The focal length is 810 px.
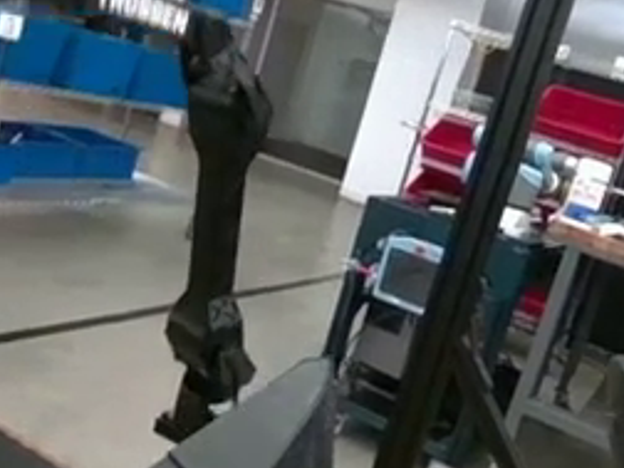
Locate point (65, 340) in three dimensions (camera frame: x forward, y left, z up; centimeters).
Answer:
(311.1, 91.9, -40.3)

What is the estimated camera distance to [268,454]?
2.93 inches

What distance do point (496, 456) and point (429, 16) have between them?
5280 millimetres

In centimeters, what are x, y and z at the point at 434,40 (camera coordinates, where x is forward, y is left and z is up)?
(569.9, -88.7, 138.1)

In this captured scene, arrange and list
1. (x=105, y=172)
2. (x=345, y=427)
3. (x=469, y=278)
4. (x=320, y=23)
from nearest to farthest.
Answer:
1. (x=469, y=278)
2. (x=345, y=427)
3. (x=105, y=172)
4. (x=320, y=23)

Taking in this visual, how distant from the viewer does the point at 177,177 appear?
210.57 inches

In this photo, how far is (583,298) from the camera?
275.3 cm

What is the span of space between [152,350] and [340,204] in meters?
2.86

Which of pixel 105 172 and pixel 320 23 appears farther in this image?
pixel 320 23

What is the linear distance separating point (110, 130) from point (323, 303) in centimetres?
153.9

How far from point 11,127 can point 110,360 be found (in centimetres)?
144.0

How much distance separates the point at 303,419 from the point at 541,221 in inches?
102.87

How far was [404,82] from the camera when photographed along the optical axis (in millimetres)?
5766

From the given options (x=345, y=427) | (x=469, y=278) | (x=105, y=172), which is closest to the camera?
(x=469, y=278)

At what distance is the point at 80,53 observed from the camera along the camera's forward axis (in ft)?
12.41

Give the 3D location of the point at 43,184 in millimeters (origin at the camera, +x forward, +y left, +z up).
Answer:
(4151, 1331, 246)

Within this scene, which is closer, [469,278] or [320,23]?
[469,278]

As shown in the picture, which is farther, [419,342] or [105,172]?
[105,172]

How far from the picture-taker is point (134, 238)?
4.71 meters

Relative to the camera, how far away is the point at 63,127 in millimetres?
4254

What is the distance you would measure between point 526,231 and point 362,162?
11.076 ft

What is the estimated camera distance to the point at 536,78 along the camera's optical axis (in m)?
0.72

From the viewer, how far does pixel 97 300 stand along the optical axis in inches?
142.03
